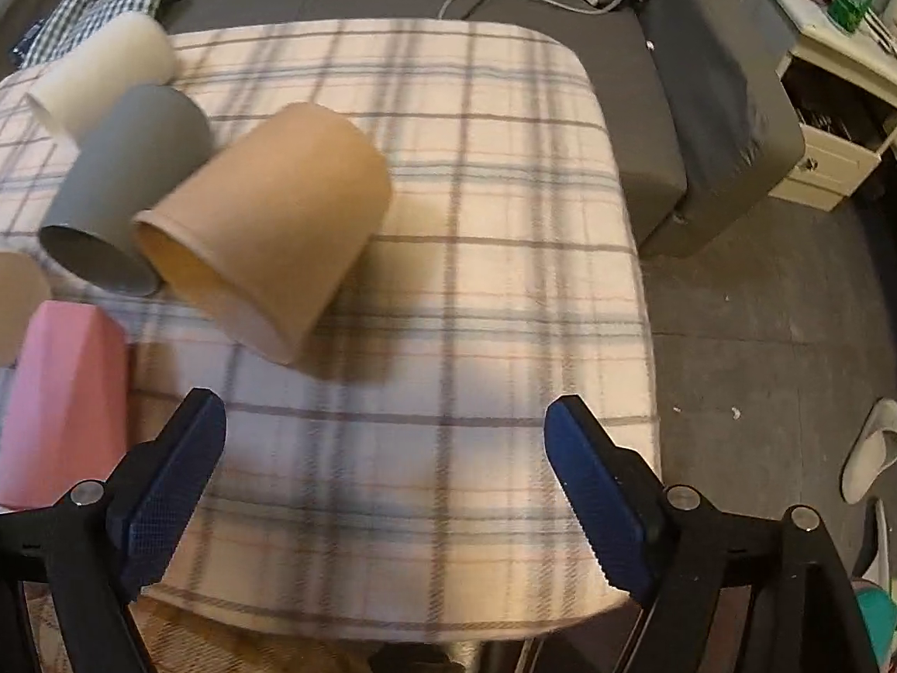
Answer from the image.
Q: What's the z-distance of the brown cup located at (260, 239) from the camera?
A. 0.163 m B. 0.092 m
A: A
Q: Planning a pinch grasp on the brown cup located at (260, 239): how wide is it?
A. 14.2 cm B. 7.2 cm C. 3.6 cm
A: B
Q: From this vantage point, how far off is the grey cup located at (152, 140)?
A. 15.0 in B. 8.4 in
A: B
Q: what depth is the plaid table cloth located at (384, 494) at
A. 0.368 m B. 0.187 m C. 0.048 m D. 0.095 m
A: B
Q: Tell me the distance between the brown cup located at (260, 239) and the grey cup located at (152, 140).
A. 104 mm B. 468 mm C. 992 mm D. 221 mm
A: A
